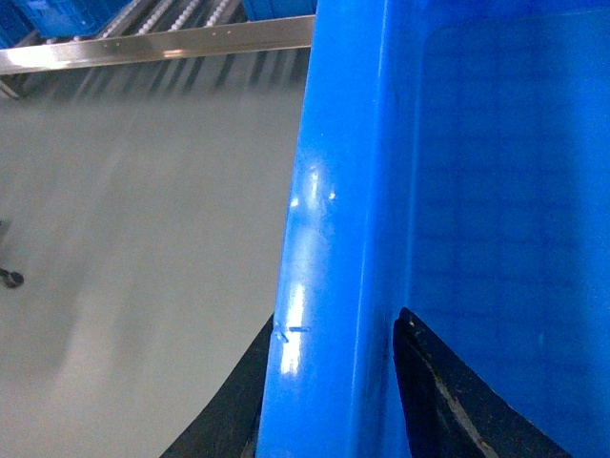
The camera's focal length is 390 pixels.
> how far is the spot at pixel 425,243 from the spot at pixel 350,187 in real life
about 16 centimetres
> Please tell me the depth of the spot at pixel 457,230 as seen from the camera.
about 21 centimetres
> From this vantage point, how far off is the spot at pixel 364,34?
about 8 centimetres
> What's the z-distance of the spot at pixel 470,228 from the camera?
about 21 centimetres
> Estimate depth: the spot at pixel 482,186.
about 22 centimetres
